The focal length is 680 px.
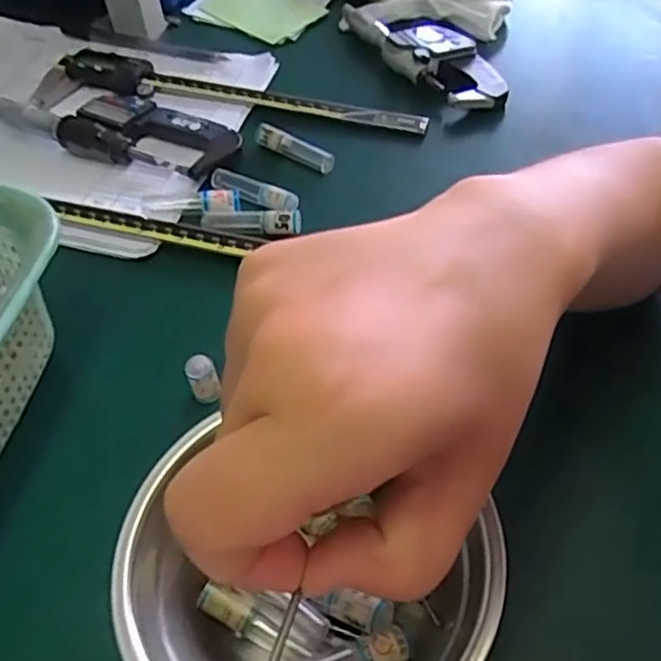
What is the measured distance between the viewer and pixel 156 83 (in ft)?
1.587

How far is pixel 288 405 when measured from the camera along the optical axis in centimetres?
14.0

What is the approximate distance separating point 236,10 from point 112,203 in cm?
22.9

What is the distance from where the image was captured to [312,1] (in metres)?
0.549

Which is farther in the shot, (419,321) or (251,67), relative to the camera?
(251,67)

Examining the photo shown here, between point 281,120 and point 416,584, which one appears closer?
point 416,584

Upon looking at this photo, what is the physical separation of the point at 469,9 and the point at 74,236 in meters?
0.340

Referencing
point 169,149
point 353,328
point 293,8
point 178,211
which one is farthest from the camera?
point 293,8

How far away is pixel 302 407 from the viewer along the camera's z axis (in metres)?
0.139

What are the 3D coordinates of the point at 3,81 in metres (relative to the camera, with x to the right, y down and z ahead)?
(-0.238, -0.182, 0.501)

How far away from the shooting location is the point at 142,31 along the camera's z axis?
51.3 centimetres

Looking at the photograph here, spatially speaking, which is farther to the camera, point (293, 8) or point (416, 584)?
point (293, 8)

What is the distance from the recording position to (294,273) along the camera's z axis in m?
0.165

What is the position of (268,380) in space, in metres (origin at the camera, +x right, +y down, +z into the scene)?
(-0.013, 0.011, 0.144)

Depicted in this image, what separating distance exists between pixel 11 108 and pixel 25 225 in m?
0.193

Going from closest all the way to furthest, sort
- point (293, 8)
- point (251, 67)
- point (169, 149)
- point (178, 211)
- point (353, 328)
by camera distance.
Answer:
point (353, 328), point (178, 211), point (169, 149), point (251, 67), point (293, 8)

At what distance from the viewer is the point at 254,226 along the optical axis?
1.290ft

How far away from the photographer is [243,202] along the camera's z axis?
414mm

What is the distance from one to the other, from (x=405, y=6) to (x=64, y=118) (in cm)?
28.0

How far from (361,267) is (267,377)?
3.8 cm

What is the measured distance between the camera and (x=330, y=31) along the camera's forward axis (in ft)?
1.740

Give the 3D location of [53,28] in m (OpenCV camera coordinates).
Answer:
(-0.216, -0.236, 0.533)
